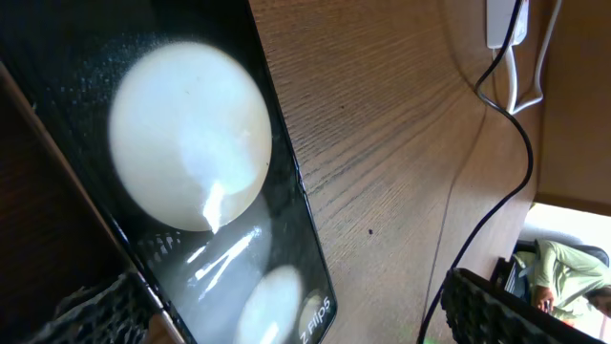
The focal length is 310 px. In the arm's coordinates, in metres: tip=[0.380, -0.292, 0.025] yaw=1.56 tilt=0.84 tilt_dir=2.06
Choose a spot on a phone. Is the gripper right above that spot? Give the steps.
Phone: at (236, 280)
Going straight down, the gripper lands at: (254, 259)
Error right in the image: about -0.008 m
Error up in the image: about -0.005 m
Image right, in the arm's axes = (cos(yaw), sin(yaw)) = (cos(1.56), sin(1.56)) = (0.011, 1.000)
Image up, in the arm's axes = (-sin(yaw), cos(yaw)) = (-1.000, 0.011)
Move = error right * image right + error up * image up = -0.008 * (0.011, 1.000) + (-0.005) * (-1.000, 0.011) = (0.005, -0.008) m
New position = tip + move = (0.380, -0.292) + (0.005, -0.008) = (0.385, -0.300) m
Length of the move = sqrt(0.005^2 + (-0.008)^2) = 0.009 m
Lined up (within 0.02 m)? 0.009 < 0.02, so yes
